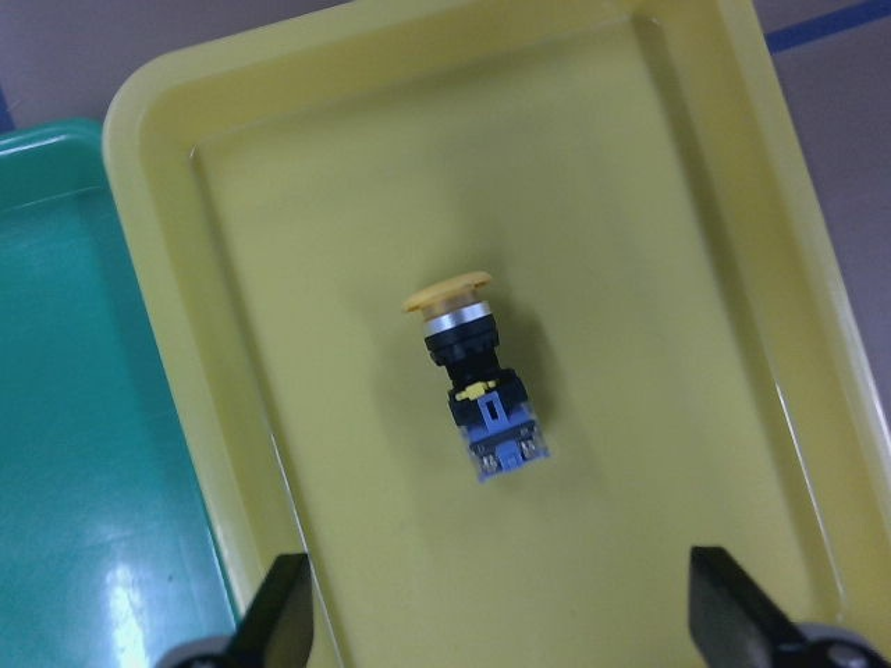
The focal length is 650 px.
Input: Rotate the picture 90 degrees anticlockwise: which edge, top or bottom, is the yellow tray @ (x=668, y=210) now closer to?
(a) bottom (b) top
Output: b
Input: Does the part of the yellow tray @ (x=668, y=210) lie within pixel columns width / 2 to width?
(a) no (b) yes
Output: b
